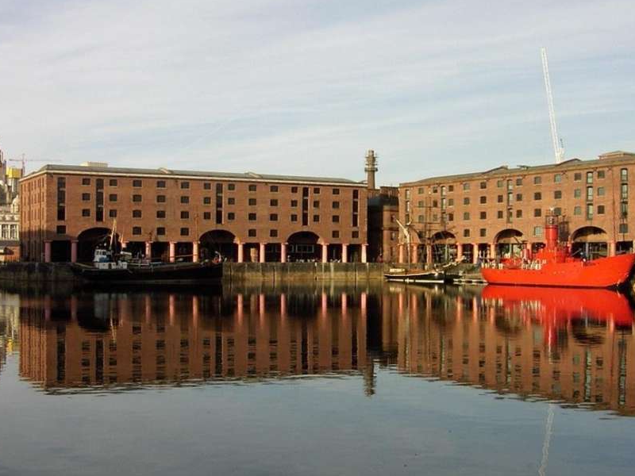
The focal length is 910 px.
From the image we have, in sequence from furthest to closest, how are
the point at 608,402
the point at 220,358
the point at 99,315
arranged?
the point at 99,315
the point at 220,358
the point at 608,402

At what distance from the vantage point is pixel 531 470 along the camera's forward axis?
17172 mm

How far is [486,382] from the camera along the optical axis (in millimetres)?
27844

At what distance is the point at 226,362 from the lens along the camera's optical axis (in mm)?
32199

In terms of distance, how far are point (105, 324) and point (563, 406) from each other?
97.9ft

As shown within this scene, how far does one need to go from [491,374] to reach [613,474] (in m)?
12.5

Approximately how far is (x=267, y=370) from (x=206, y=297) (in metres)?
47.3

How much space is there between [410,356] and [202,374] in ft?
29.4

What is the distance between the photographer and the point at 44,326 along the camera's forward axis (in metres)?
46.5

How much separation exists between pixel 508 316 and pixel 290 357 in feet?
81.4

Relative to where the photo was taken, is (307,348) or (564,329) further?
(564,329)

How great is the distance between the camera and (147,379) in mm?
27990

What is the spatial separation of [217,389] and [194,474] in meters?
9.51

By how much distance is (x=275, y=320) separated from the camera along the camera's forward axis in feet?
169

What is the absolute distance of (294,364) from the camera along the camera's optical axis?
105 ft

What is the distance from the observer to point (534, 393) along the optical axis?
84.6 feet

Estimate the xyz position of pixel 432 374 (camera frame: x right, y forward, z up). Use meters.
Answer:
(3.74, 29.70, -4.47)

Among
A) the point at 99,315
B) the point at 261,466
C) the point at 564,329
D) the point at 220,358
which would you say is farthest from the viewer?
the point at 99,315

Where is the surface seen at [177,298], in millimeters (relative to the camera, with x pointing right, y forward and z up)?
(-11493, 74160, -4984)

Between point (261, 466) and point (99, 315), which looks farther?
point (99, 315)

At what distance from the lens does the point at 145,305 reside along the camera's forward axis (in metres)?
64.3

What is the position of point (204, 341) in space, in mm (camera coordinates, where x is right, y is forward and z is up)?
(-4870, 38941, -4460)

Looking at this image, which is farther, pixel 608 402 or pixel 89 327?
pixel 89 327
